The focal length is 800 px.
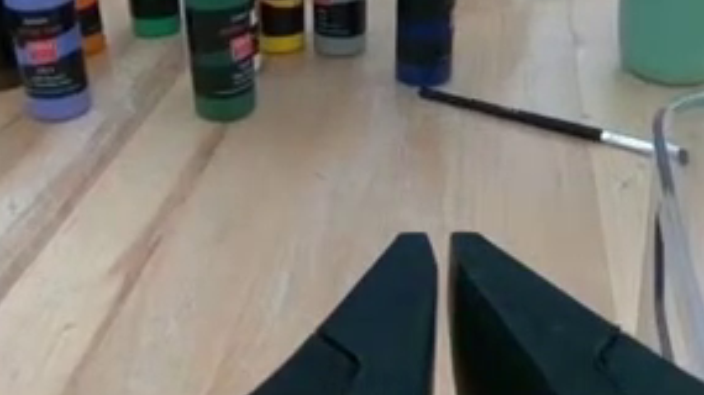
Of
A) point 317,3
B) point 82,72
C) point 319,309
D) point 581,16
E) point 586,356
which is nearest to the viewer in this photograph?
point 586,356

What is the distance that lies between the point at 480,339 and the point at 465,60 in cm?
42.8

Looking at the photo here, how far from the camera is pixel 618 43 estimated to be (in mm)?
518

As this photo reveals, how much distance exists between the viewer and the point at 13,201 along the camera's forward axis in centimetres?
37.7

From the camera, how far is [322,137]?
1.386 feet

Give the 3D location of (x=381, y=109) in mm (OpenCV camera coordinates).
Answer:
(17, -50, 447)

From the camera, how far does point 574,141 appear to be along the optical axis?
416 millimetres

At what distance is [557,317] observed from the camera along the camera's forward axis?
79mm

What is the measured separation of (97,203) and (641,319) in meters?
0.241

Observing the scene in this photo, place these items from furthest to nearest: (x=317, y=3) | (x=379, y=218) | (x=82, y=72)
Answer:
(x=317, y=3)
(x=82, y=72)
(x=379, y=218)

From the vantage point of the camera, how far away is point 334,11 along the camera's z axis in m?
0.484

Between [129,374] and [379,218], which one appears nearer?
[129,374]

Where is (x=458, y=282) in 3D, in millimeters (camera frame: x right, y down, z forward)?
(12, 10, 93)

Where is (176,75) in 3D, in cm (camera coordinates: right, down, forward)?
(-10.6, -7.4, 48.3)

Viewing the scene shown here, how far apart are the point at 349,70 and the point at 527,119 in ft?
0.380

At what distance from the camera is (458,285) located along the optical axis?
9.3cm

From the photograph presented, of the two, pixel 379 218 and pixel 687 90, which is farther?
pixel 687 90

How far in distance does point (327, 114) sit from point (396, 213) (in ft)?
0.323

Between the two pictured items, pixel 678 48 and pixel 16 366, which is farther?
pixel 678 48

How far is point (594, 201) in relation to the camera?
0.375 meters

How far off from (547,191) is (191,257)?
0.547 feet

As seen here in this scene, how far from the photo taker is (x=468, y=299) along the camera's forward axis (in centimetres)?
8.9

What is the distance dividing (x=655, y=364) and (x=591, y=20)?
0.519 meters
